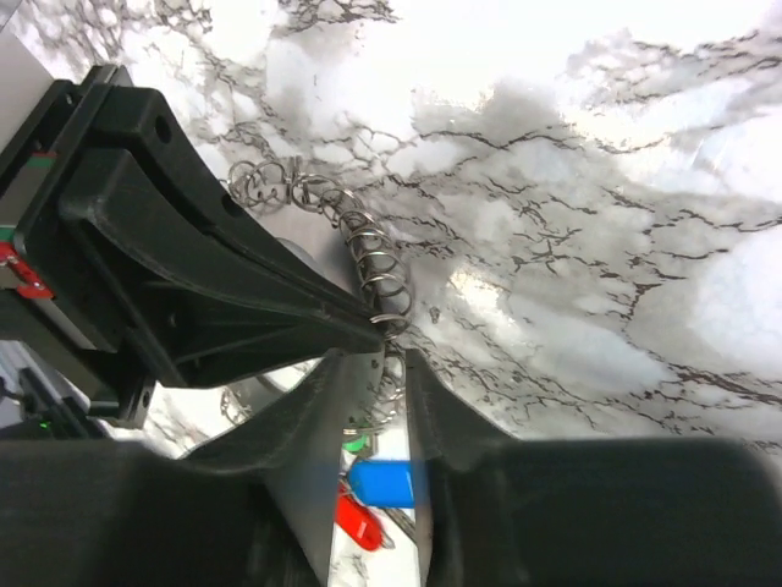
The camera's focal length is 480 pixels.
With respect to the TCP, which is closer, the blue key at (x=381, y=483) or the red key at (x=357, y=520)?
The blue key.
